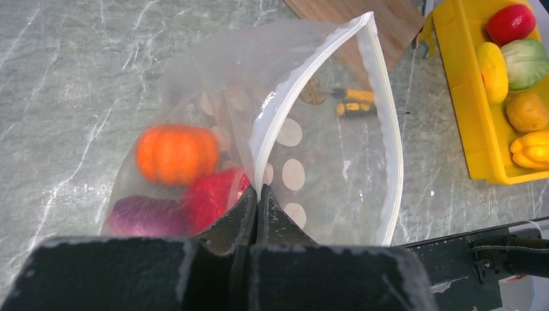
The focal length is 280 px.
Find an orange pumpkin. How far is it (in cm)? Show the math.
Position in the image: (176, 147)
Edges: (135, 153), (217, 157)
Size in the image = √((217 - 135)² + (157 - 153)²) = 82 px
True size ≈ 8.2 cm
Distance = focal length · true size / size in the image = 280 · 8.2 / 82 = 28.0 cm
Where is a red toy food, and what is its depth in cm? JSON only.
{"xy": [511, 24], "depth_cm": 56.0}
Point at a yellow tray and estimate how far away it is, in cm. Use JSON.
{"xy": [458, 17], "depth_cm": 49.7}
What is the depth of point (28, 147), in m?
0.28
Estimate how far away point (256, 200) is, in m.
0.12
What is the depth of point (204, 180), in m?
0.27
